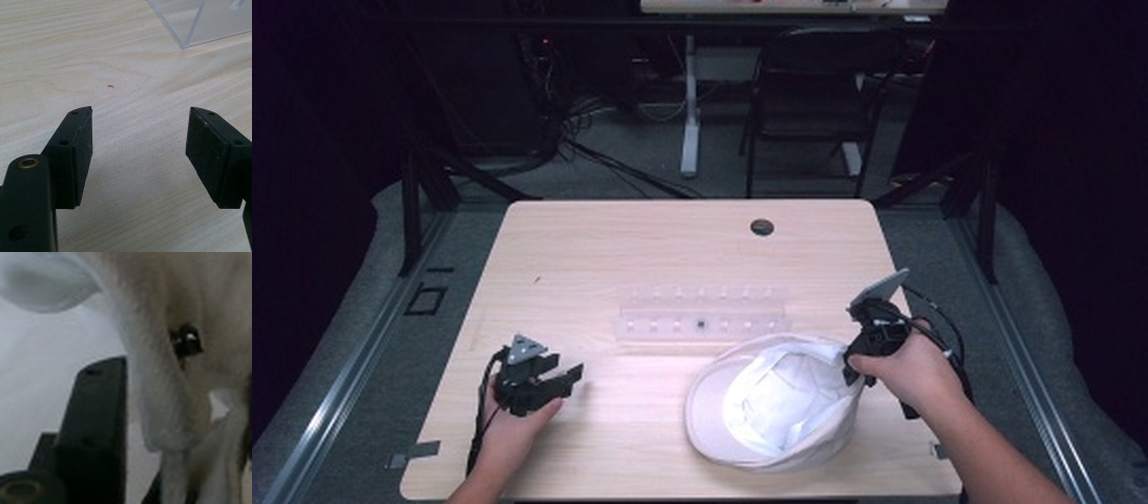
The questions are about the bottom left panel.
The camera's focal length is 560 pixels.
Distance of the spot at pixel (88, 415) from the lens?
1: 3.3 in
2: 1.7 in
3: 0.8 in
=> 1
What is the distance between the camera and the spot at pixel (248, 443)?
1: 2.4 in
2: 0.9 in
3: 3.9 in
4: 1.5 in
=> 3
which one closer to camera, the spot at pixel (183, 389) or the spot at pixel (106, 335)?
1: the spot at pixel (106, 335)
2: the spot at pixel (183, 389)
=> 2
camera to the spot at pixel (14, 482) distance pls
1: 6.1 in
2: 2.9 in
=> 2
